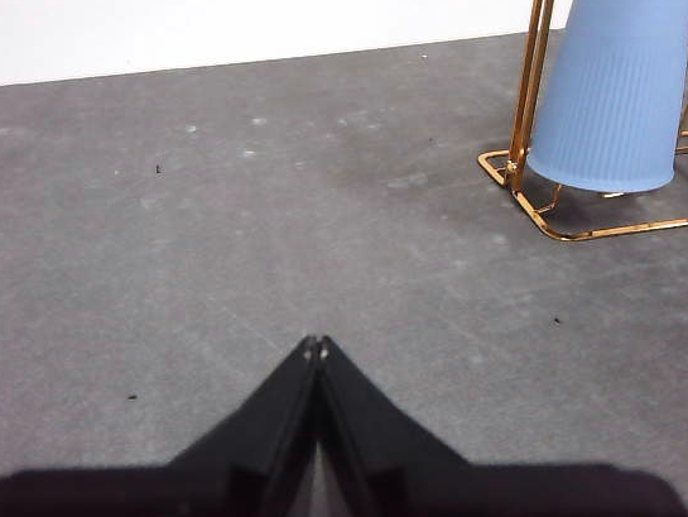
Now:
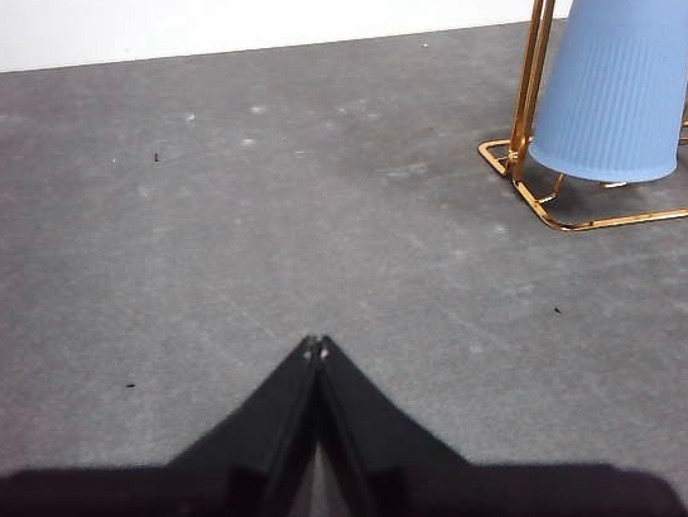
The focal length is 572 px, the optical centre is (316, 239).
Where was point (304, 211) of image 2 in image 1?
[305, 222]
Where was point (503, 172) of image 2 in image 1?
[502, 182]
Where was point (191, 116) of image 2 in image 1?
[192, 128]
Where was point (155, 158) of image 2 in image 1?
[157, 170]
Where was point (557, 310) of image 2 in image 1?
[557, 320]
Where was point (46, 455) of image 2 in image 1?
[48, 467]
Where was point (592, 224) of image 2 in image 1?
[592, 234]
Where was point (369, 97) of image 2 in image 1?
[369, 109]
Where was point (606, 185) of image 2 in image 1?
[604, 195]
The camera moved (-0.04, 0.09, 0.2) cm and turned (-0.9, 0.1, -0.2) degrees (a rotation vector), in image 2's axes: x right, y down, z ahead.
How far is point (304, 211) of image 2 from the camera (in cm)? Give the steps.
In image 1: (305, 222)
Lens distortion: small
Corrected for the turn = (305, 222) rotated by (0.9, -0.1, 0.2) degrees = (304, 213)
Parallax in y = 213 - 211 = 2 px, too small to triangulate
Depth by eye ≈ 39.6 cm
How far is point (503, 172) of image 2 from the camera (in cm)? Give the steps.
In image 1: (502, 182)
Lens distortion: small
Corrected for the turn = (502, 182) rotated by (0.9, -0.1, 0.2) degrees = (501, 174)
Parallax in x = 501 - 503 = -2 px, too small to triangulate
Depth by eye ≈ 42.4 cm
